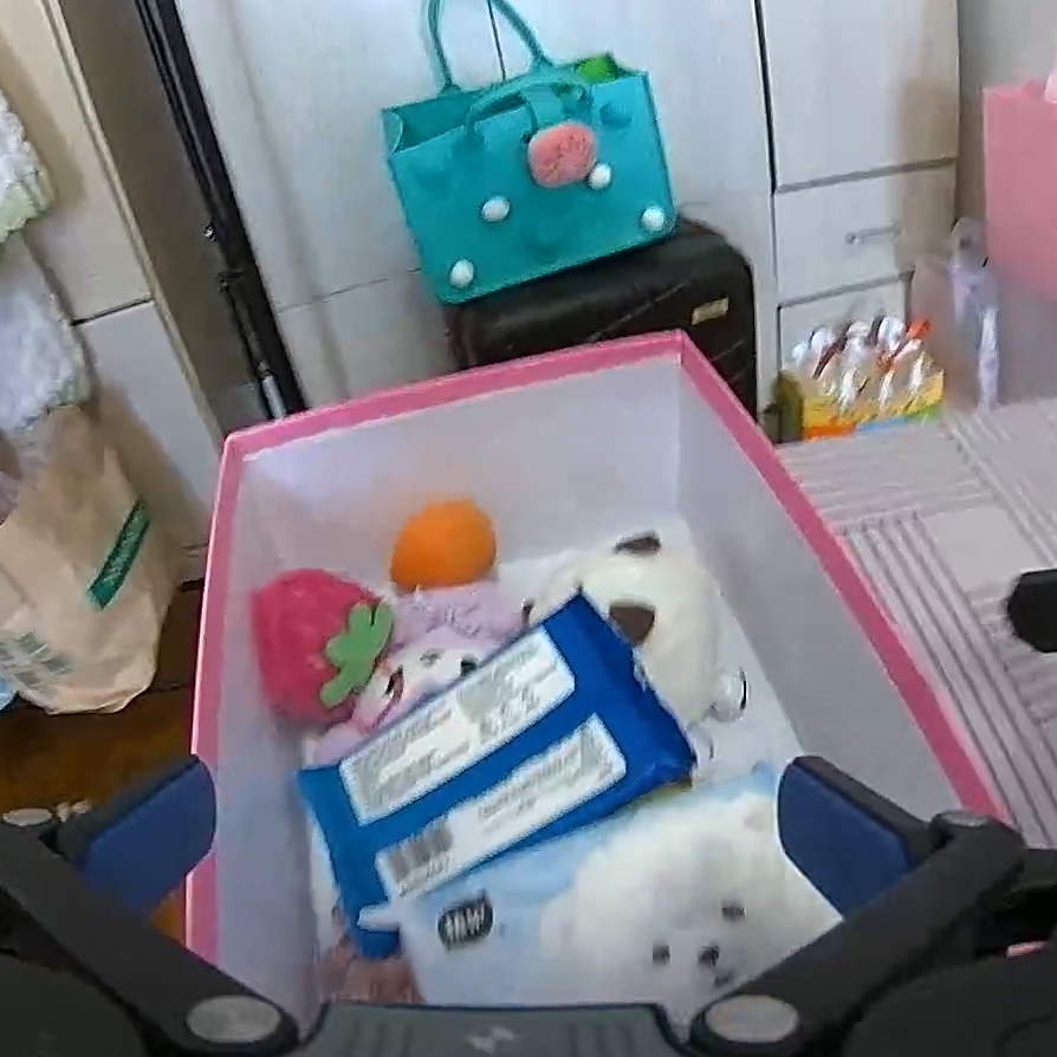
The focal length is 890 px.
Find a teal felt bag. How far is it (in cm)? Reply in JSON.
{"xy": [538, 174], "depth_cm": 86.3}
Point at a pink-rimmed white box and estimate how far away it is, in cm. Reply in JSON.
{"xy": [584, 446], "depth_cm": 39.8}
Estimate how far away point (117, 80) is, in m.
1.03
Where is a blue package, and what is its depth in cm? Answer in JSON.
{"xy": [557, 734], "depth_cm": 29.4}
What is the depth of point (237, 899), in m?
0.24
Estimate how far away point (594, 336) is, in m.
0.97
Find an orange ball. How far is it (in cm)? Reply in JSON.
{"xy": [446, 548], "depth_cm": 39.2}
